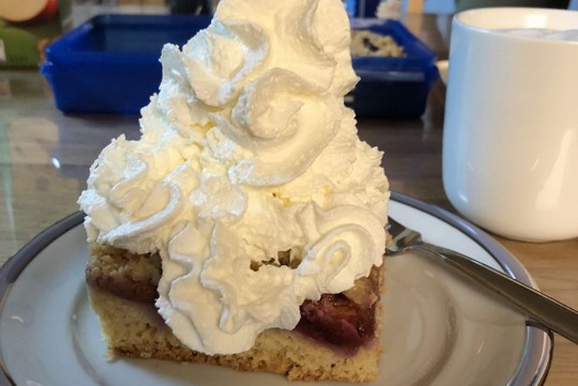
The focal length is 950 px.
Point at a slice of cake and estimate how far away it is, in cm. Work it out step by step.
Location: (274, 350)
Edge pixels: (91, 300), (380, 348)
Size in the image = sqrt((380 - 91)^2 + (348 - 300)^2) = 293 px
Physical size: about 9.0 cm
Distance from the camera = focal length * physical size / size in the image = 950 * 9.0 / 293 = 29.2 cm
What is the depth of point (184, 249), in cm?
27.6
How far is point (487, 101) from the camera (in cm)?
34.0
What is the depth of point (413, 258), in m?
0.340
